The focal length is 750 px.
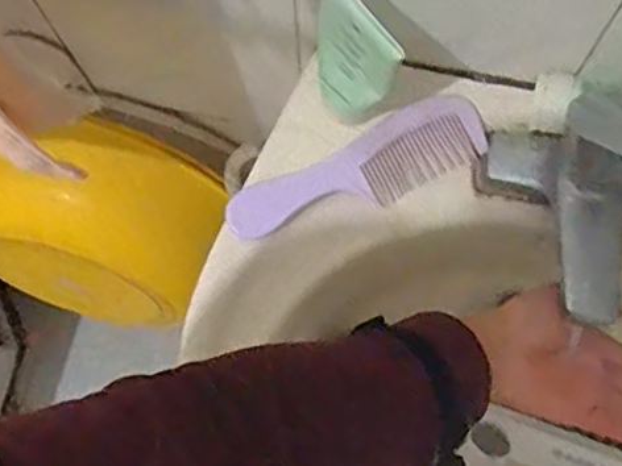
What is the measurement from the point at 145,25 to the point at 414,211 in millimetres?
297

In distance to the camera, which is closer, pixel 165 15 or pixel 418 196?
pixel 418 196

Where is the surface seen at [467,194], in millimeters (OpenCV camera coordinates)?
(111, -28, 525)

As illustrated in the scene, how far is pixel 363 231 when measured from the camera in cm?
52.3

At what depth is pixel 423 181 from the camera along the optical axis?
1.720ft

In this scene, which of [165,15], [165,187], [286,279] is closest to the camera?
[286,279]

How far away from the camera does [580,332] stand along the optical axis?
1.496 feet

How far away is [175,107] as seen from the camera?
730 mm

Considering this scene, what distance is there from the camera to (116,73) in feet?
2.245

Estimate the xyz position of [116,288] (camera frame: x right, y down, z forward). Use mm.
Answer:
(-204, 59, 796)

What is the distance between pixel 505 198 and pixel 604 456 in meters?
0.213

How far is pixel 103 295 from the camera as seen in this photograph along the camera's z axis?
0.804m

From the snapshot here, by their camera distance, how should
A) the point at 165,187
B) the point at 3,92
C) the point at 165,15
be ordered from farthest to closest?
the point at 165,187 > the point at 165,15 > the point at 3,92

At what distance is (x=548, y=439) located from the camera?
1.811 feet

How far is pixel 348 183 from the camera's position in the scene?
519 millimetres

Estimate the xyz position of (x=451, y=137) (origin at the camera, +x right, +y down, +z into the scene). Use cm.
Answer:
(9.9, -6.8, 52.4)

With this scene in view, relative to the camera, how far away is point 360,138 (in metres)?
0.521

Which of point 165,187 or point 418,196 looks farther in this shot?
point 165,187

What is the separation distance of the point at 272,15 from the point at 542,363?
29.4 centimetres

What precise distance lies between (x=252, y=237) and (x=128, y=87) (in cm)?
26.8

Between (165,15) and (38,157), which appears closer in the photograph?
(38,157)

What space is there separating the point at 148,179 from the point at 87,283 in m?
0.144

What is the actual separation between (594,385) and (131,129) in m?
0.470
